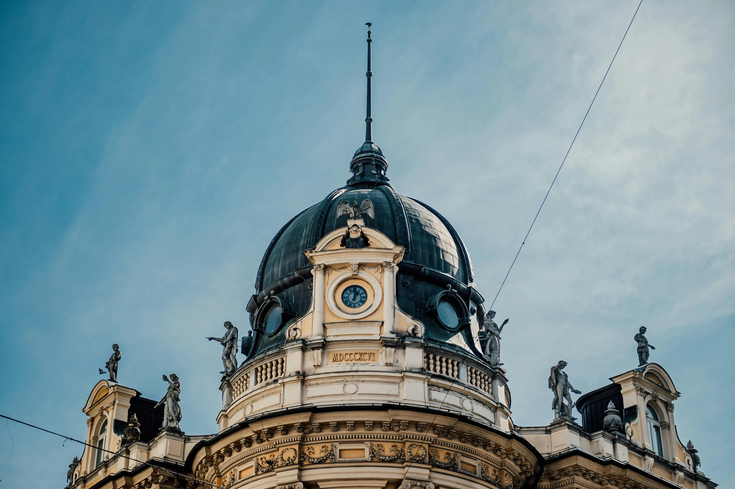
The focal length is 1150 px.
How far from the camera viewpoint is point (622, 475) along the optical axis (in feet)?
113

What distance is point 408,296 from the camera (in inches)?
1427

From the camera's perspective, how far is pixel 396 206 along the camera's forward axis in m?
38.8

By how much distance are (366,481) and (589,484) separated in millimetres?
7345

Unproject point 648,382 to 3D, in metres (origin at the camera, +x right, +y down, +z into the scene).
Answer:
(9.47, 4.66, 38.81)

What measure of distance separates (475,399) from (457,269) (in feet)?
18.9

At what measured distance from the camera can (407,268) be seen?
36.8 meters

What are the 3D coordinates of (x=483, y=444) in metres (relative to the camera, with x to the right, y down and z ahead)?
(3.31, 5.70, 32.70)

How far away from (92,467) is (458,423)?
591 inches

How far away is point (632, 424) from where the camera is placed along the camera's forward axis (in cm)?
3772

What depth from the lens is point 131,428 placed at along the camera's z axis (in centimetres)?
3788

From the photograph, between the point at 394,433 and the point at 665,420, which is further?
the point at 665,420

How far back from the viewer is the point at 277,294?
37865 millimetres

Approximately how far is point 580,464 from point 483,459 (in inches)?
130

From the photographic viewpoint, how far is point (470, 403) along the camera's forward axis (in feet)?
111

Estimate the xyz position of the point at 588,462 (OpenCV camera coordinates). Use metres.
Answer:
(6.57, 6.49, 34.18)

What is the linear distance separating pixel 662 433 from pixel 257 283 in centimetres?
1469

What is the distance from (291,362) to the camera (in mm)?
33867

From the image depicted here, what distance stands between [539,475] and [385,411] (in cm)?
568

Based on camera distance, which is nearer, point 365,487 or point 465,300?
point 365,487

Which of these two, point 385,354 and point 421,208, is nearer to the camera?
point 385,354
